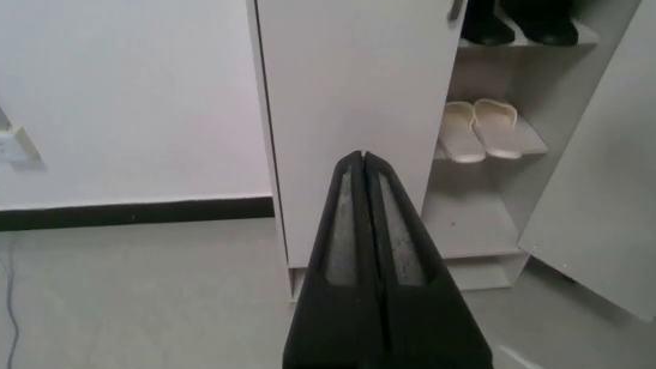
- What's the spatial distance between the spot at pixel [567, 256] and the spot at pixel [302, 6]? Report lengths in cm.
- Straight line: 65.3 centimeters.
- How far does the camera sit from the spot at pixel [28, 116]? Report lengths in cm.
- About 79.8 centimeters from the camera.
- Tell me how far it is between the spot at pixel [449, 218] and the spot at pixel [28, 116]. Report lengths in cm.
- I'd say 89.7 centimeters.
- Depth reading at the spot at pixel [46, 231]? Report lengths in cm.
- Around 100.4 centimeters.
